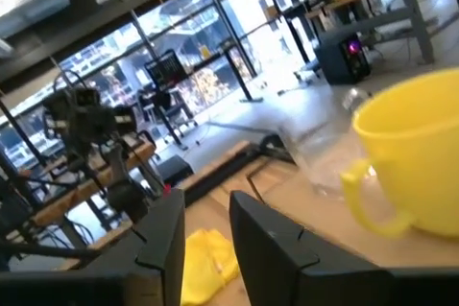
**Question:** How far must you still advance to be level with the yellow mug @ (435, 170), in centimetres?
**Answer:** 7.0 centimetres.

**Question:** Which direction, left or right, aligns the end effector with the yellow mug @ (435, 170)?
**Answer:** Right.

